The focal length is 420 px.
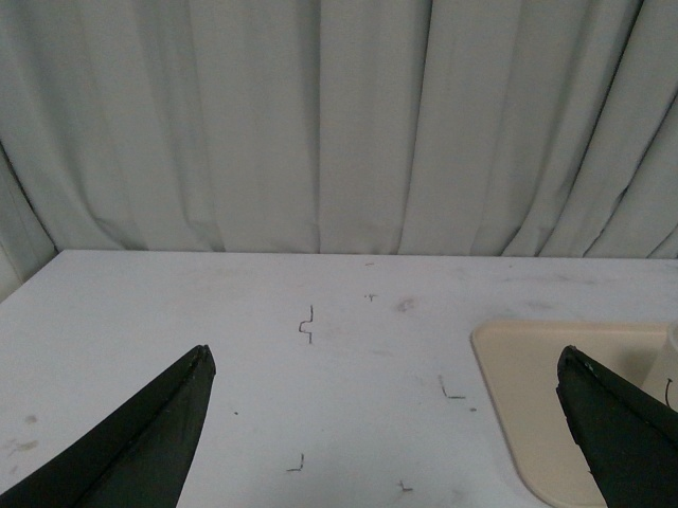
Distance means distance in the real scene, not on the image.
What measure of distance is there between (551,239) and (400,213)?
0.235 m

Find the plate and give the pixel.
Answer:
(530, 382)

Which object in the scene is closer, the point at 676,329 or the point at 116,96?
the point at 676,329

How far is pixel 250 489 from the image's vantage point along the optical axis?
334 millimetres

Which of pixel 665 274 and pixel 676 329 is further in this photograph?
pixel 665 274

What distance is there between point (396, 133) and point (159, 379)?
1.570 feet

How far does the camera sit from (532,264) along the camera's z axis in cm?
63.4

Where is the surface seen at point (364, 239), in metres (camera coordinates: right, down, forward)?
(0.039, -0.030, 0.623)

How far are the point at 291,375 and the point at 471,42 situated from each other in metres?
0.406

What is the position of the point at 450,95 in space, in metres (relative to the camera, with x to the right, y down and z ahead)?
(0.130, -0.191, 0.488)

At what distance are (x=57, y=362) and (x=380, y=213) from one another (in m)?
0.425

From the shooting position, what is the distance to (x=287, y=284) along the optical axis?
57.7cm

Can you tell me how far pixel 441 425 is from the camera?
0.387 m

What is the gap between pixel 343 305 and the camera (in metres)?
0.541

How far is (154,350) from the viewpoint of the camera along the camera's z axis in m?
0.469

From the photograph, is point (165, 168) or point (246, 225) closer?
point (165, 168)

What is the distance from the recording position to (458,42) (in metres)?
0.456

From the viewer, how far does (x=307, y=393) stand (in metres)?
0.418
